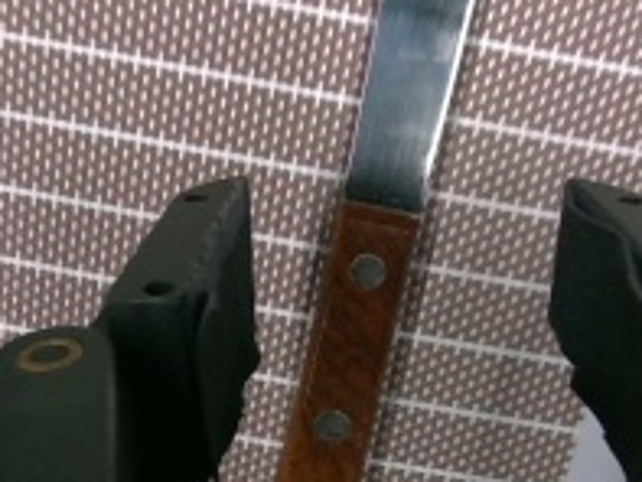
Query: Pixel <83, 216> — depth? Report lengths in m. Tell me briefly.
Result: From the viewpoint of this photo, pixel <83, 216> is 0.126 m away.
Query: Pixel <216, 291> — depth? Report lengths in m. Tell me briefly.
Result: From the viewpoint of this photo, pixel <216, 291> is 0.082 m away.
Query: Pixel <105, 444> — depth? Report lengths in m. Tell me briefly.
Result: From the viewpoint of this photo, pixel <105, 444> is 0.062 m away.
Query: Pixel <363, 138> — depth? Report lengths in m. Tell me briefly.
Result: From the viewpoint of this photo, pixel <363, 138> is 0.118 m away.
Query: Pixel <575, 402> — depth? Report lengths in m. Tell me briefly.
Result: From the viewpoint of this photo, pixel <575, 402> is 0.127 m away.
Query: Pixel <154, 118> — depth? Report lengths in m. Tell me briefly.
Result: From the viewpoint of this photo, pixel <154, 118> is 0.121 m away.
